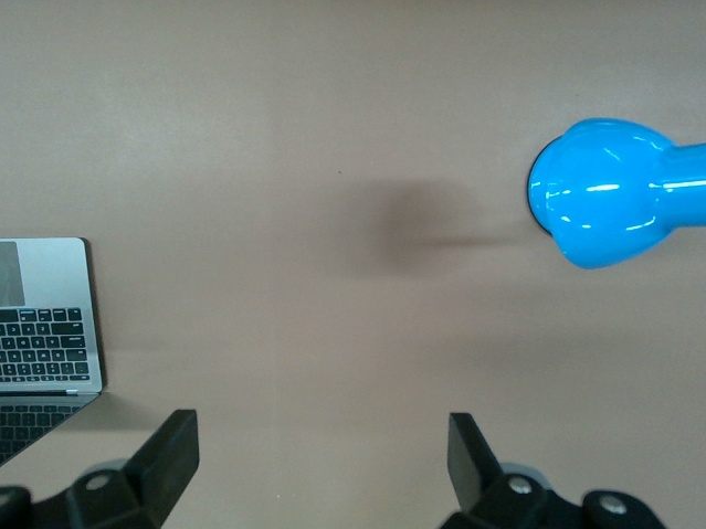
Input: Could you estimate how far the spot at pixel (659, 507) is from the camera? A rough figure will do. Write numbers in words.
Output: Sixty-three centimetres
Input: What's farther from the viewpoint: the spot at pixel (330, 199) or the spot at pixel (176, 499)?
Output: The spot at pixel (330, 199)
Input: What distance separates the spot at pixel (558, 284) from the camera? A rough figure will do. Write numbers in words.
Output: Fifty-seven centimetres
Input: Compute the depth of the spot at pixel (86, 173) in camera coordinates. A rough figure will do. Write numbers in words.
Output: Fifty-four centimetres
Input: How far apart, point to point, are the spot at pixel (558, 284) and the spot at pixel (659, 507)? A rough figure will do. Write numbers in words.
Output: Thirty-eight centimetres
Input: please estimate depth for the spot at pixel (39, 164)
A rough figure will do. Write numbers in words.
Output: Fifty-three centimetres
